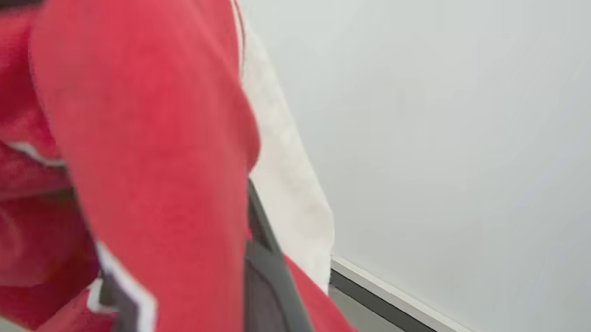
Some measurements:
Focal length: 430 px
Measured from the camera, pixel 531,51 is 49.0 cm away.
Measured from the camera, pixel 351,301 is 78.5 cm away.
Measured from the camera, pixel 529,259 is 58.2 cm away.
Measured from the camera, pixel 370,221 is 72.4 cm away.
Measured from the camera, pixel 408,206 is 66.6 cm away.
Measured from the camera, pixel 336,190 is 74.1 cm away.
